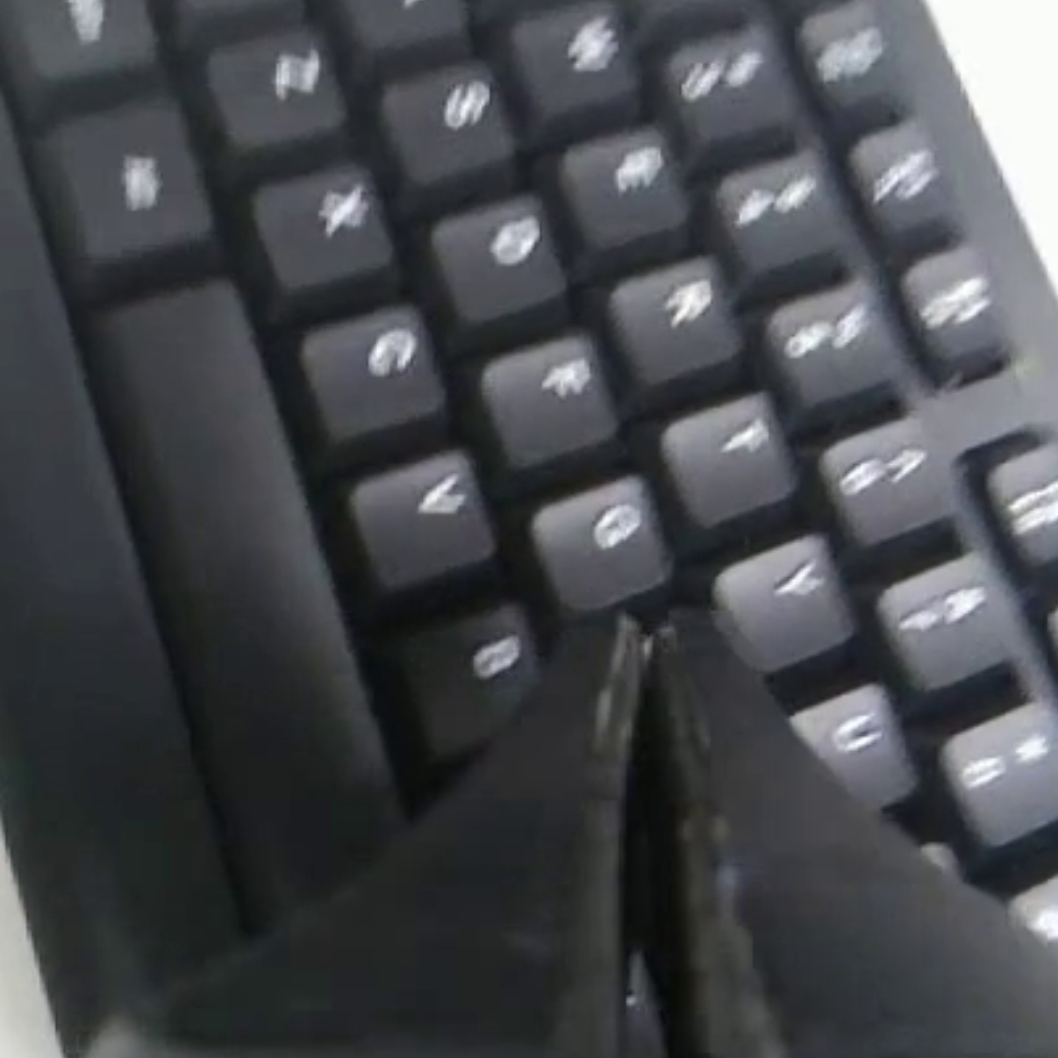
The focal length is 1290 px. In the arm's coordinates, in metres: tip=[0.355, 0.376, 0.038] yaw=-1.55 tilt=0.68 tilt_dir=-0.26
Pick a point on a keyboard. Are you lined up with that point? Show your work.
Keyboard: pixel (430, 246)
Spot straight below the gripper: (578, 777)
Gap right in the picture ≈ -0.020 m
Gap up in the picture ≈ 0.062 m
Picture right, in the arm's axes = (cos(yaw), sin(yaw)) = (cos(-1.55), sin(-1.55)) = (0.021, -1.000)
Picture up, in the arm's axes = (-sin(yaw), cos(yaw)) = (1.000, 0.021)
Move = gap right × picture right + gap up × picture up = -0.020 × (0.021, -1.000) + 0.062 × (1.000, 0.021) = (0.062, 0.021) m
New position = tip + move = (0.355, 0.376) + (0.062, 0.021) = (0.417, 0.397) m
Distance to move = √(0.062² + 0.021²) = 0.065 m
Lined up (within 0.02 m)? 0.065 ≥ 0.02, so no
